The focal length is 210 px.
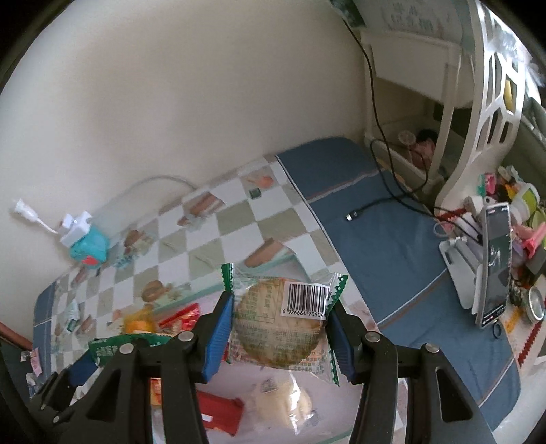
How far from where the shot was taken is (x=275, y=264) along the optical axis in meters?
0.272

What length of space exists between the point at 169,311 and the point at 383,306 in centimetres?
29.4

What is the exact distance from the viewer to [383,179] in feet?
1.143

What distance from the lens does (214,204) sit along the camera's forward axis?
1.293 feet

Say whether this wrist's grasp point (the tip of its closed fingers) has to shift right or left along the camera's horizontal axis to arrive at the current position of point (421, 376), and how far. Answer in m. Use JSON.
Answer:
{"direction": "right", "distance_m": 0.052}

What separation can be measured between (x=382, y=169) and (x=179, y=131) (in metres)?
0.404

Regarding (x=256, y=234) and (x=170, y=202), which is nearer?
(x=256, y=234)

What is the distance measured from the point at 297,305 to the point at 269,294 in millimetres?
16

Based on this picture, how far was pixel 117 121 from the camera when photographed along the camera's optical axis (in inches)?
10.17

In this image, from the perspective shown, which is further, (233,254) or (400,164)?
(400,164)

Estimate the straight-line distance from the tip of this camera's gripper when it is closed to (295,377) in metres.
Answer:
0.146

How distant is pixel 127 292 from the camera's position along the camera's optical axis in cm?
32.3

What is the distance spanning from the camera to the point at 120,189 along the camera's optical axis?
357 millimetres

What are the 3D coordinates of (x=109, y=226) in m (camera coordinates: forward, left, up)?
(0.404, 0.419, 0.035)

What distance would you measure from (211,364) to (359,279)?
0.773ft

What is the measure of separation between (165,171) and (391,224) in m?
0.443

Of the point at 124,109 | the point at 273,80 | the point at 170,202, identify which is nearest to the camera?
the point at 124,109

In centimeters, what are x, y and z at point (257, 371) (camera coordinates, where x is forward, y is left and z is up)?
(21.9, 2.3, -15.8)

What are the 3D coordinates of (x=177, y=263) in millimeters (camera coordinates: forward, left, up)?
(336, 172, -40)

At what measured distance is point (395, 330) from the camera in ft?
0.700

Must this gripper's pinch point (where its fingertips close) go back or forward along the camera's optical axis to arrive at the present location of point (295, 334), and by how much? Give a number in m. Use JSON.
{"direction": "back", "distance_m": 0.030}

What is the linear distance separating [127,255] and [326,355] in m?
0.450

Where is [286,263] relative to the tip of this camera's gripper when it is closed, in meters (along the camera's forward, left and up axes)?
(0.147, -0.011, 0.007)

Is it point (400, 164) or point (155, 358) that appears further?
point (400, 164)

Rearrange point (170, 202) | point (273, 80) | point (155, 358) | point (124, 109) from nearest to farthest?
point (155, 358) → point (124, 109) → point (273, 80) → point (170, 202)

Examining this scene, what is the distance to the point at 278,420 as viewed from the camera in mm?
145

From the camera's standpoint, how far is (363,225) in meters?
0.305
